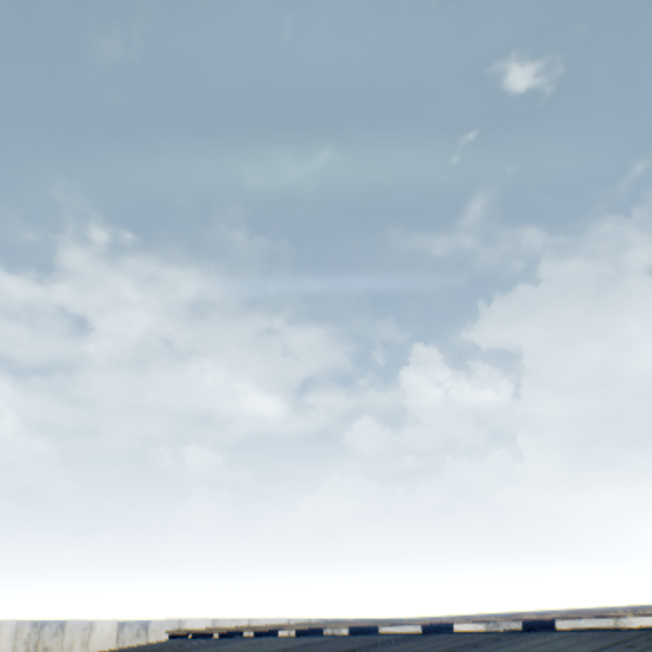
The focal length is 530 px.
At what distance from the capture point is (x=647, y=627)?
3.41 m

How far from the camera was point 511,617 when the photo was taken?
159 inches

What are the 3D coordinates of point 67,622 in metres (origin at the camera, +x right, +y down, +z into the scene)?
(-8.24, 9.67, 16.49)

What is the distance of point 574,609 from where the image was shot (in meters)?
3.66

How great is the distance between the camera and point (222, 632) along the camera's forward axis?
8020 mm

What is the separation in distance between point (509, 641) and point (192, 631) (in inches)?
266

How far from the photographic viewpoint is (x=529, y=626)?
4.03m

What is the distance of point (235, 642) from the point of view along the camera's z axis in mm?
6731

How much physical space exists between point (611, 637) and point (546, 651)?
488 millimetres

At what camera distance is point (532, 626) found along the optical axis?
405cm

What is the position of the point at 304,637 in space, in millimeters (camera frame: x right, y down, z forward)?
(-254, 3758, 6092)

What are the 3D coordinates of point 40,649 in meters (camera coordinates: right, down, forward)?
(-9.19, 10.63, 16.62)

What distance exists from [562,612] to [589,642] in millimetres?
574

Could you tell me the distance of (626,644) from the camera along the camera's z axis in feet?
9.67

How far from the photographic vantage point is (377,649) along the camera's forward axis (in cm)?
420
